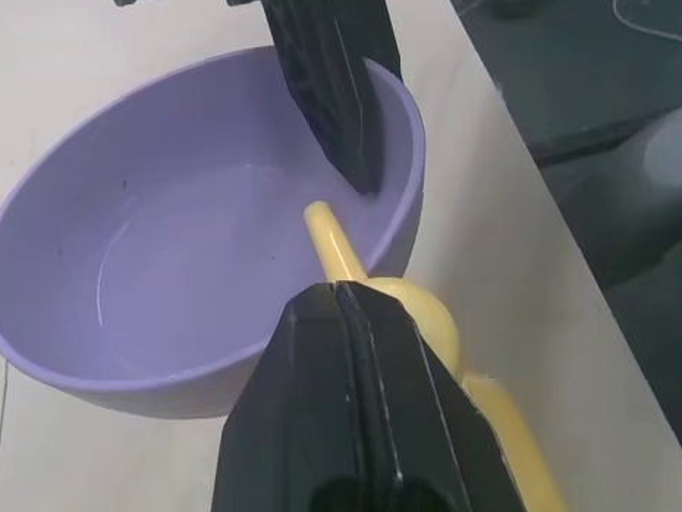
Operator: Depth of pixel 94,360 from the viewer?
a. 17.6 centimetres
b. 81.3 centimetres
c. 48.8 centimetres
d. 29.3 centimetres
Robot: a
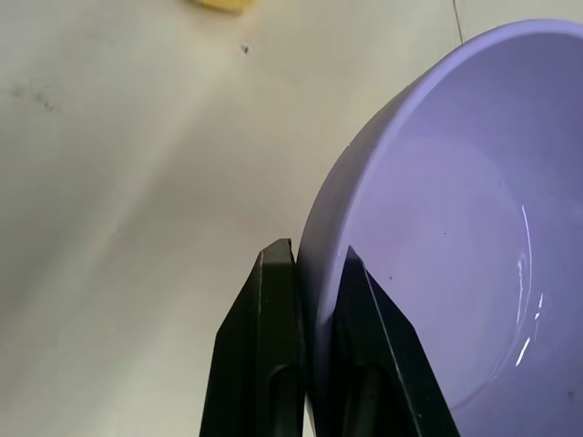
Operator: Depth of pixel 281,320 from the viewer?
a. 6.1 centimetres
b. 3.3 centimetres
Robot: a
